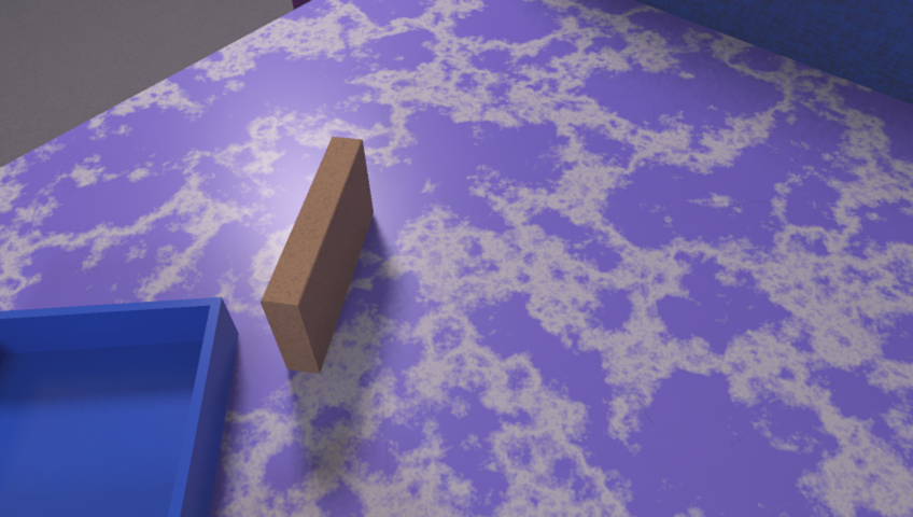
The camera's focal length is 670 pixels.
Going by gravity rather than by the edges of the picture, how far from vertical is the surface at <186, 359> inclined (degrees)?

90

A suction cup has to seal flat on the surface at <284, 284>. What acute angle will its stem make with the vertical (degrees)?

0

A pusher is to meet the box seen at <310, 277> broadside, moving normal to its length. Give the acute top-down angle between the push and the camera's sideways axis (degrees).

10

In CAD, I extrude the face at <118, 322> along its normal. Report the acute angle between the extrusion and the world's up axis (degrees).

90

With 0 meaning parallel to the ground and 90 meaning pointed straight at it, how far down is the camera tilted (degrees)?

50

